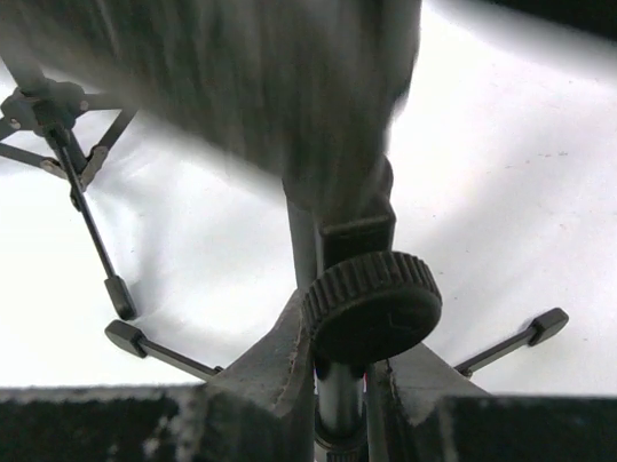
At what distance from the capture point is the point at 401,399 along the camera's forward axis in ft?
0.223

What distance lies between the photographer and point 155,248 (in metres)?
0.269

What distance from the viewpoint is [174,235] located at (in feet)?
0.901

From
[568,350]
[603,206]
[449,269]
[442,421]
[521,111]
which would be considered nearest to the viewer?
[442,421]

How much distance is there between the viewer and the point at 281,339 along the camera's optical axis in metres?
0.103

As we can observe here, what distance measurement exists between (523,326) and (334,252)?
0.583ft

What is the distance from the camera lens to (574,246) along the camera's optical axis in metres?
0.254

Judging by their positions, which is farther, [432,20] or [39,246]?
[432,20]

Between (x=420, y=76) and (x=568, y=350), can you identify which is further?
(x=420, y=76)

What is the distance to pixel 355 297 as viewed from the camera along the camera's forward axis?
0.073m

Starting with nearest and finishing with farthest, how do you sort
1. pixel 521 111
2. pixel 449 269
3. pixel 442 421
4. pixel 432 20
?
1. pixel 442 421
2. pixel 449 269
3. pixel 521 111
4. pixel 432 20

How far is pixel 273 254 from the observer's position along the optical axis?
26.2cm

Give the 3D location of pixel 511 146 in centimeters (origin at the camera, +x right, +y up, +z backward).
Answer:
(13.1, 5.4, -31.0)

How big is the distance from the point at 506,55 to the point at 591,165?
0.135m

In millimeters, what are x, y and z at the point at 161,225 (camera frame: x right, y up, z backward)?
(-81, 3, -280)

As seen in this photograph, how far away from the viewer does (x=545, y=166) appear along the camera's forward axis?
0.972ft

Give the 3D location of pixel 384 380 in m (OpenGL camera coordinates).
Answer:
(0.013, -0.025, -0.082)

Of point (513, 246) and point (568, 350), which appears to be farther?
point (513, 246)

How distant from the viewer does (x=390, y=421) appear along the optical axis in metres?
0.066

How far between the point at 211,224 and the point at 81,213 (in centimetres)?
6.5

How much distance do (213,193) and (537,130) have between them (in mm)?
214

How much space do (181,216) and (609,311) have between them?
22.9cm
